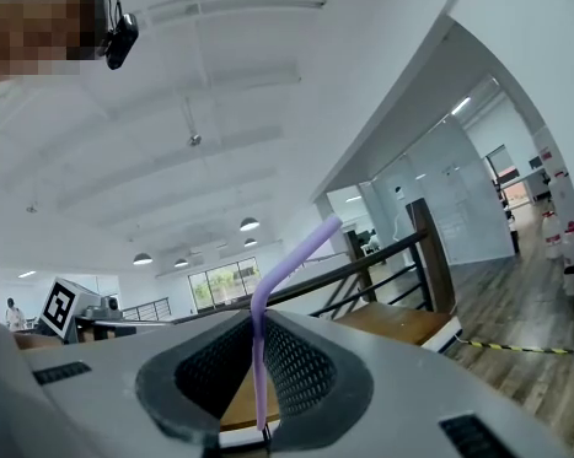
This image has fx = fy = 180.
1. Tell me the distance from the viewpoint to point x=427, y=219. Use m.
1.57 m
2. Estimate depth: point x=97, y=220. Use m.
3.52 m
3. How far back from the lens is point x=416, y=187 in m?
3.47 m
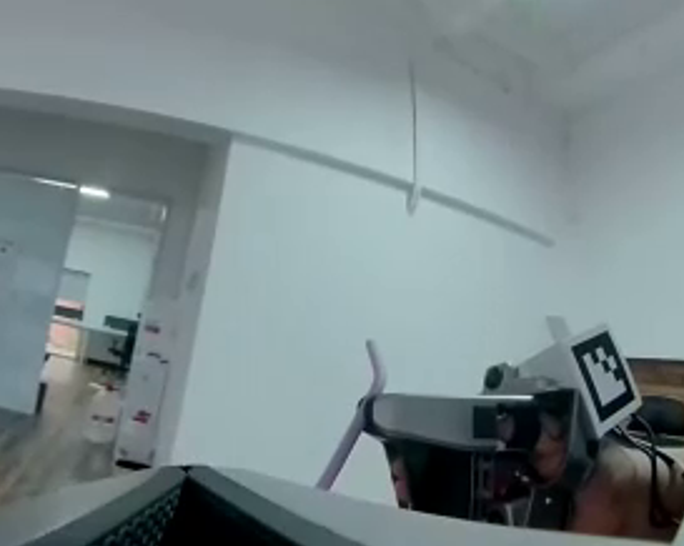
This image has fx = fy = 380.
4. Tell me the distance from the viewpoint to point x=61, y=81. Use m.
1.35 m
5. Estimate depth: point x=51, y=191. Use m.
2.90 m
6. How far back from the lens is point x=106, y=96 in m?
1.45 m
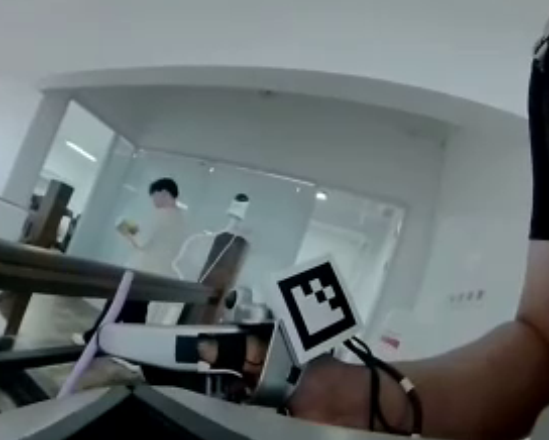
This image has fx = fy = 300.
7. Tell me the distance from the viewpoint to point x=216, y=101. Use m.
3.89 m
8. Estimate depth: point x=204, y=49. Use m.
1.70 m
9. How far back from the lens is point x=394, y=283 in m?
3.19 m
